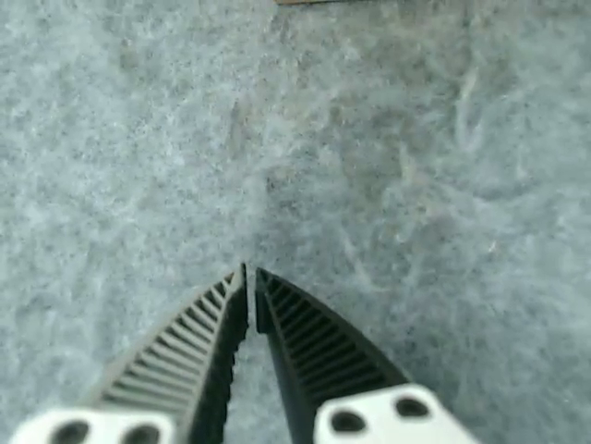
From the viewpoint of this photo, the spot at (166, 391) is 3.2in away.
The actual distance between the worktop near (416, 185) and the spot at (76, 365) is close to 5.0in.
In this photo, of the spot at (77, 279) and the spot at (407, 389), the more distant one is the spot at (77, 279).
